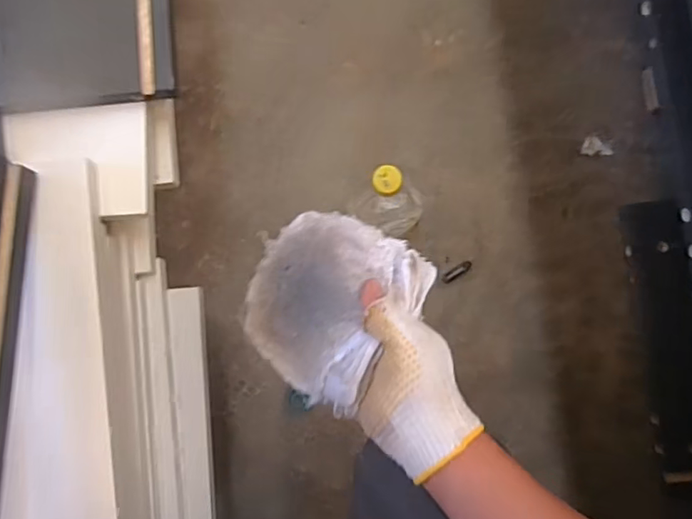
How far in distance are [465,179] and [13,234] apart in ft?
1.755

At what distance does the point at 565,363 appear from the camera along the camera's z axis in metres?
0.716

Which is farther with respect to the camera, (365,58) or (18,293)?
(365,58)

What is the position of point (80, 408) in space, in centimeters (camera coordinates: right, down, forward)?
(-23.9, 13.5, 47.6)

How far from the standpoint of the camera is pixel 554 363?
2.347 ft

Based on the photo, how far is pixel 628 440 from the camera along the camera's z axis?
68.8 cm

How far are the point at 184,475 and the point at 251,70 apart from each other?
0.544m

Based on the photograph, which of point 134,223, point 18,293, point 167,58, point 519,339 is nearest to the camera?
point 18,293

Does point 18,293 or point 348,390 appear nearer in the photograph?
point 348,390

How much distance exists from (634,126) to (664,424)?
38.9 cm

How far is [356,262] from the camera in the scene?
0.423m

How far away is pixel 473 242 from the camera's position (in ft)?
2.420

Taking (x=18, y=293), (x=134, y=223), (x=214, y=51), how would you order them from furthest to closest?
(x=214, y=51) > (x=134, y=223) > (x=18, y=293)

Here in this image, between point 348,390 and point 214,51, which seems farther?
point 214,51

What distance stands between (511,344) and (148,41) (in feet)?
1.810

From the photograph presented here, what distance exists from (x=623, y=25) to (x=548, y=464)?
0.587 m

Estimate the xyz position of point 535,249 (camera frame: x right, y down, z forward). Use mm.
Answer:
(252, -12, 727)

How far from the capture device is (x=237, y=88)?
78.4 centimetres

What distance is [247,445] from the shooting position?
0.723 metres

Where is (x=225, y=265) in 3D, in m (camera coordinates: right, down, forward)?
(-0.168, 0.010, 0.756)

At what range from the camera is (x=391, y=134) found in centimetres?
76.3

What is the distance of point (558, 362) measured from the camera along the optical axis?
71.5 centimetres

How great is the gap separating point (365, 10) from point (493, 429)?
1.975 ft
